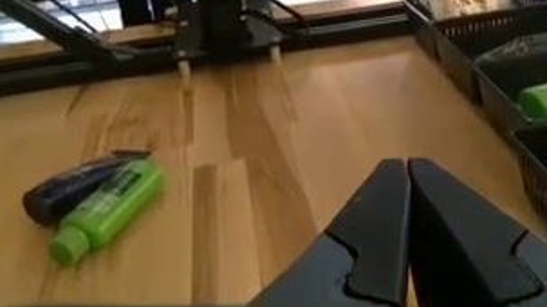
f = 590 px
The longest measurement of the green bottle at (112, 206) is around 10 cm.
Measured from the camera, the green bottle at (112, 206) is 42 cm away.
